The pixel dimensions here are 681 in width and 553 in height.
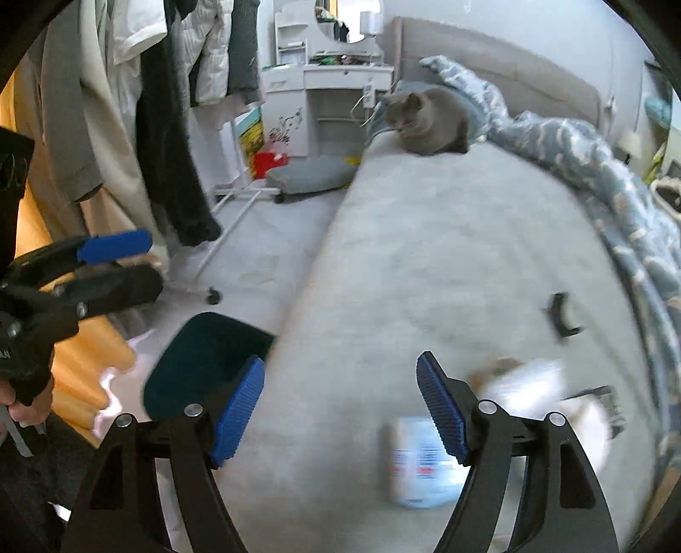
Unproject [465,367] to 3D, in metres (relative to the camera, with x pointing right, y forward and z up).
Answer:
(0.098, 0.180, -0.063)

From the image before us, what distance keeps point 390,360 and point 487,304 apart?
116 mm

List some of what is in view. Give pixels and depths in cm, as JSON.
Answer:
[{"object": "white-and-blue packet", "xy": [422, 464], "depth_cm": 11.7}, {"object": "dark bin", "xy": [204, 362], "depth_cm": 37.0}]

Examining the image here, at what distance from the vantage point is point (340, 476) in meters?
0.13

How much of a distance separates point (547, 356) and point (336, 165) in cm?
135.9

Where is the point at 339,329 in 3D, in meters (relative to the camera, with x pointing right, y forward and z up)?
(0.000, 0.218, -0.036)

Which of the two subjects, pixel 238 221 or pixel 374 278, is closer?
pixel 374 278

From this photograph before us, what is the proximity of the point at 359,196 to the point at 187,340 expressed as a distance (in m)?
0.37

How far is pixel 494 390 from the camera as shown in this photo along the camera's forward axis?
13.1 cm

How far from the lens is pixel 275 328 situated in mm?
734

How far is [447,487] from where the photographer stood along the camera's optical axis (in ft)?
0.34

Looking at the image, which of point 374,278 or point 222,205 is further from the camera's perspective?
point 222,205

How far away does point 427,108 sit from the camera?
437 mm

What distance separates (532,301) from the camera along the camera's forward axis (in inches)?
8.83

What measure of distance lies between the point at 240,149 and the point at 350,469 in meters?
1.42

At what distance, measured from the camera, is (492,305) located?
0.729 feet

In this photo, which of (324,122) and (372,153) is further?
(324,122)

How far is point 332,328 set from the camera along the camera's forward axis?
220 mm
